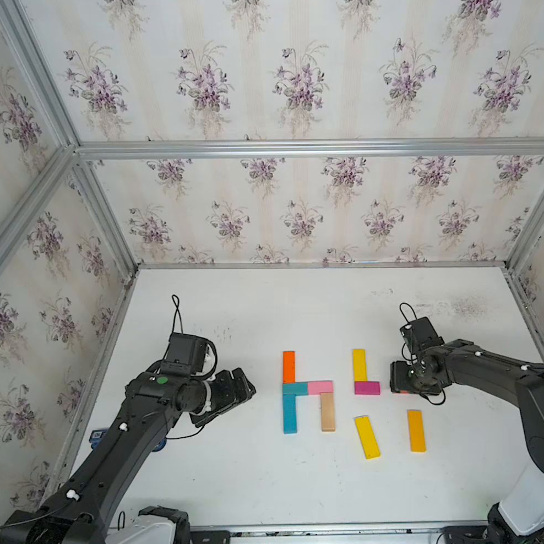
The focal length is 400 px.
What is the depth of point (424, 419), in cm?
91.5
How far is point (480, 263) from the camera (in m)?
1.27
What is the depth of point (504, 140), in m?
0.97
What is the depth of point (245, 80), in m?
0.87
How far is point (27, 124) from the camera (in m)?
0.82
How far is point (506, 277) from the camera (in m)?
1.24
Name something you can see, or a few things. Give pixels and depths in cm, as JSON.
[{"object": "yellow long wooden block", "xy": [370, 450], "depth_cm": 87.5}, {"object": "natural beige wooden block", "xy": [327, 401], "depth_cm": 93.9}, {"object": "yellow short wooden block", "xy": [360, 359], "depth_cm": 101.1}, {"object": "amber long wooden block", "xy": [418, 436], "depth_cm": 89.1}, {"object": "orange wooden block", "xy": [289, 357], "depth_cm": 101.3}, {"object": "magenta wooden block", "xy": [360, 387], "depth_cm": 96.6}]
